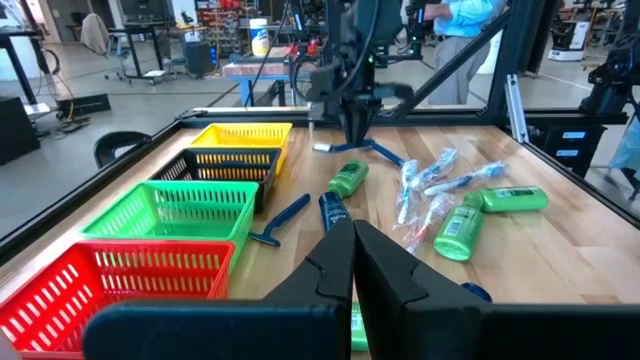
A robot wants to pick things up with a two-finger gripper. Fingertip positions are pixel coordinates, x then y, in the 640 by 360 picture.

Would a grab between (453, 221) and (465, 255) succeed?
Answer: No

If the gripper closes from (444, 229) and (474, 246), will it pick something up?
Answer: No

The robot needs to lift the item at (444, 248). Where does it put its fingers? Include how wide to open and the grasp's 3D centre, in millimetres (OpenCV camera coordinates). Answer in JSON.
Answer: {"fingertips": [[433, 228], [487, 245]], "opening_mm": 59, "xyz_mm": [156, 61, 367]}

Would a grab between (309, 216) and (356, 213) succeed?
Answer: Yes

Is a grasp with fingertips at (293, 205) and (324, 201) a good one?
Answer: No

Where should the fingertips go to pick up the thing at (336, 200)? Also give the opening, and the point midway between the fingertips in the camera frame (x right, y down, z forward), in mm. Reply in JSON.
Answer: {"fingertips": [[313, 217], [351, 212]], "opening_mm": 50, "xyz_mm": [13, 40, 414]}

